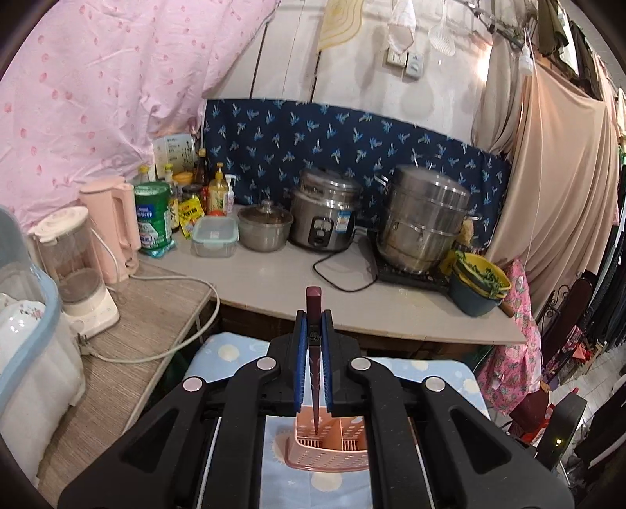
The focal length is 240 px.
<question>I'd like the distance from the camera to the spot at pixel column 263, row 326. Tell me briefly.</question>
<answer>It's about 70.7 centimetres away.</answer>
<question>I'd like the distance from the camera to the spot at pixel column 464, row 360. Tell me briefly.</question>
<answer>It's about 81.8 centimetres away.</answer>
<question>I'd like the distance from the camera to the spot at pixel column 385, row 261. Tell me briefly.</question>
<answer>It's about 78.6 centimetres away.</answer>
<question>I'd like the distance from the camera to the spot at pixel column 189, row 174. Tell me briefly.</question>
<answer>It's about 85.8 centimetres away.</answer>
